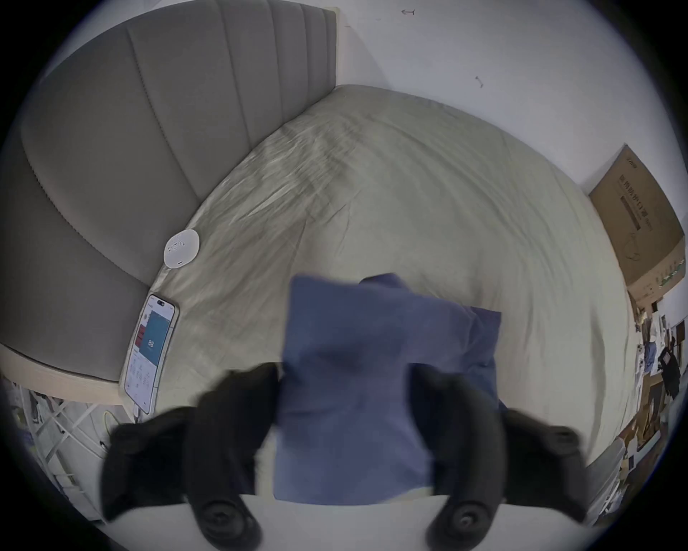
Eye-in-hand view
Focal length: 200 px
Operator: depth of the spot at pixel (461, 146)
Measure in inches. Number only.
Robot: 15.2
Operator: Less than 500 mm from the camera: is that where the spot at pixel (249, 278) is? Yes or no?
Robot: yes
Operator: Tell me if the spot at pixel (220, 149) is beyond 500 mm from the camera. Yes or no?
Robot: no
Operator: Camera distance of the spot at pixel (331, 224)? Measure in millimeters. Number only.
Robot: 257
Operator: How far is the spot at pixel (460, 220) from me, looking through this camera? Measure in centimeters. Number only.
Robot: 27.2
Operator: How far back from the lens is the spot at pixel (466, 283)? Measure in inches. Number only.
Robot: 9.0
